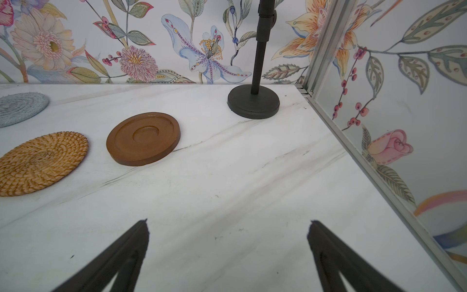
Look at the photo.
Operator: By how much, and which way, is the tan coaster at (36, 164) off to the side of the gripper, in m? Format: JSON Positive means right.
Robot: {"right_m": -0.257}
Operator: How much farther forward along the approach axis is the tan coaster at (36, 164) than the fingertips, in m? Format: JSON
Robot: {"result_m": 0.116}
